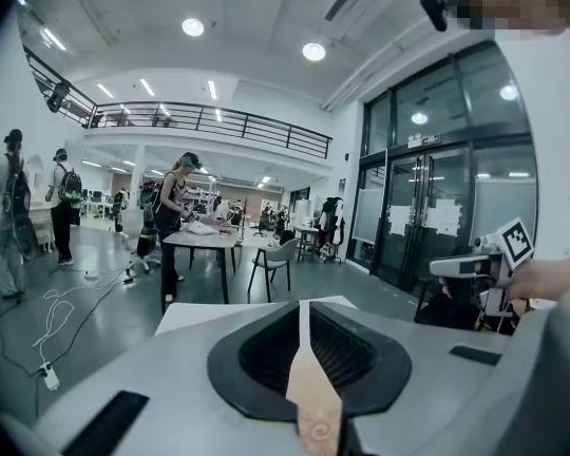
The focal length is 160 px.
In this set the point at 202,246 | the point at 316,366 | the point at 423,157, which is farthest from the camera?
the point at 423,157

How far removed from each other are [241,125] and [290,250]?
4.101m

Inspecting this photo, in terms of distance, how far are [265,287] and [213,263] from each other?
4.057 ft

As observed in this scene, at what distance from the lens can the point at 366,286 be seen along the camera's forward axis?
259.0 cm

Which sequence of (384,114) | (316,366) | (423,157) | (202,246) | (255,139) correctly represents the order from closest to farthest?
(316,366), (202,246), (423,157), (384,114), (255,139)

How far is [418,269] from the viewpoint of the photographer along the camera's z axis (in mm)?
2153

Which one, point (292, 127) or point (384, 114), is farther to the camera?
point (292, 127)

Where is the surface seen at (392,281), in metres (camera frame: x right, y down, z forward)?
(2.098, 1.087, 2.660)

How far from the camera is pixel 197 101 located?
4.927m

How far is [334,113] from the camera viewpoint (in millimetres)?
4671

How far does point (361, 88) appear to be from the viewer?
3.203 m

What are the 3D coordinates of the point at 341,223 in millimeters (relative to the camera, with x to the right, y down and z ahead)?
(1337, -111, 3620)

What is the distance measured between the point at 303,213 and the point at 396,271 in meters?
3.518

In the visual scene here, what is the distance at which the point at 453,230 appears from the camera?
1.628m

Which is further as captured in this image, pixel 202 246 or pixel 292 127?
pixel 292 127

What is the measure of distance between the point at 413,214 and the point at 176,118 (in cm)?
645.3

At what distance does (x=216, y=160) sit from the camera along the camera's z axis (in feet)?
15.797

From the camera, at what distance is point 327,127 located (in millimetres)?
4734

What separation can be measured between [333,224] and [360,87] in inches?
155.21

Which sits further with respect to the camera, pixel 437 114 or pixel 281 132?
pixel 281 132

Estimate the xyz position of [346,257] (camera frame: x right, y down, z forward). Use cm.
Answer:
(167.8, 80.9, 411.5)

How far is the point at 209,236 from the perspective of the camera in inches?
65.15

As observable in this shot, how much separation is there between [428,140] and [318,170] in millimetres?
3136
